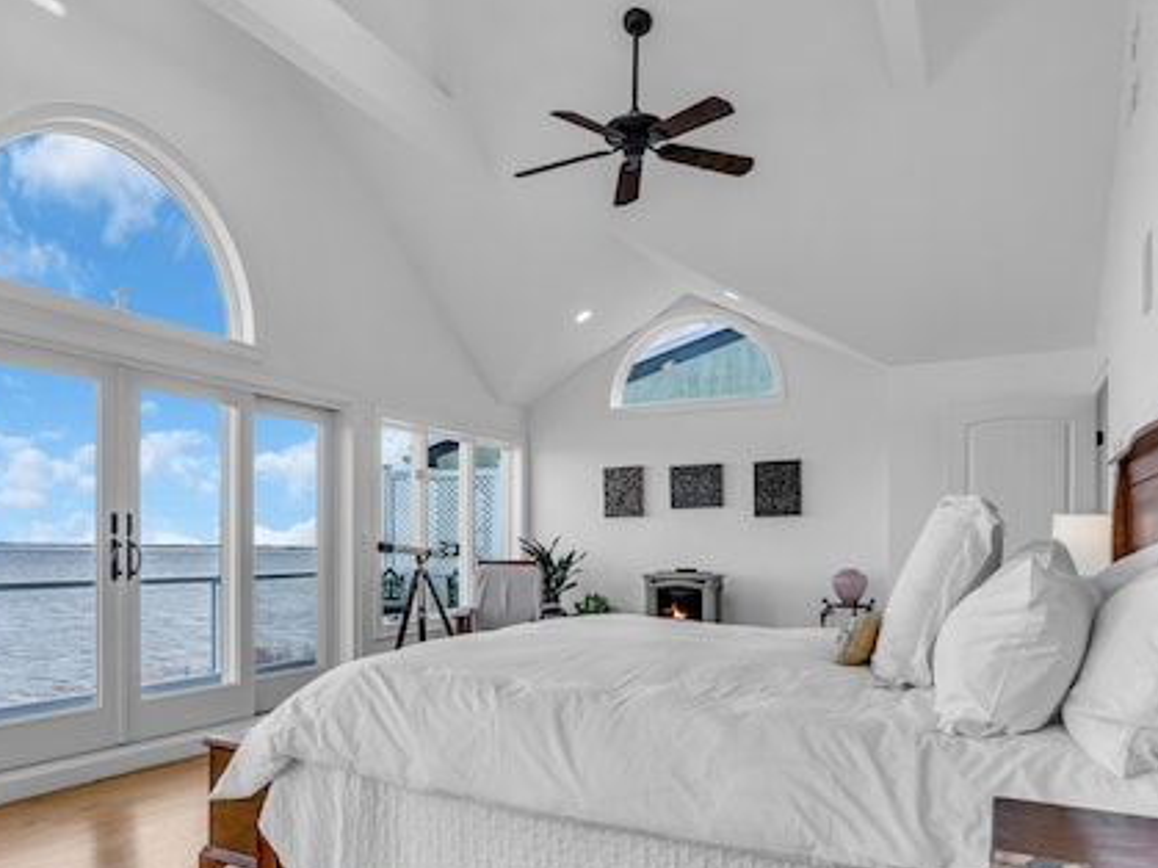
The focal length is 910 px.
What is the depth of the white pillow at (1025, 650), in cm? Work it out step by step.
Opposite edges: (1057, 542), (961, 735)
True span ≈ 37.5 cm
Apparent span = sqrt((1057 - 961)^2 + (735 - 542)^2) = 216 px
Depth = focal length * true span / apparent span = 910 * 37.5 / 216 = 158.0 cm
